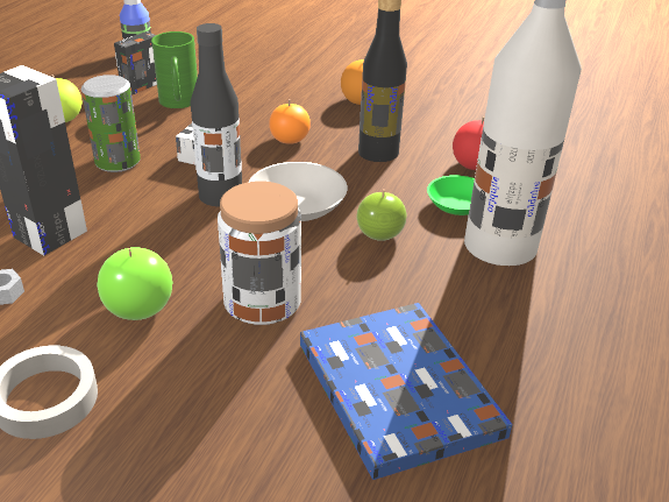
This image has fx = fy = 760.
For this image, determine the depth of the bottle located at column 383, row 84. Answer in a sentence.
=> It's roughly 104.0 centimetres from the lens.
How far into the scene is the spot at pixel column 311, row 200, counting from the camera? Answer in a sentence.
=> I'd say 101.5 centimetres.
Roughly how far is the bottle located at column 383, row 84 from the bowl located at column 452, row 193 in the actual scene? Tell me briefly.
=> Roughly 17.5 centimetres in a straight line.
Is the bowl located at column 452, row 193 in front of the nut located at column 2, row 287, as seen from the camera? True or false?
=> false
Say whether the spot at pixel column 85, row 271 sits closer to the lens than the spot at pixel column 80, row 114 does. True or false?
=> true
Using depth, how far is the spot at pixel column 381, row 257 from the nut located at column 2, row 287? Tell me briefly.
=> roughly 43.9 centimetres
how far away is the spot at pixel column 91, row 35 from the spot at pixel column 85, row 271
Tell me briefly.
=> 78.2 centimetres
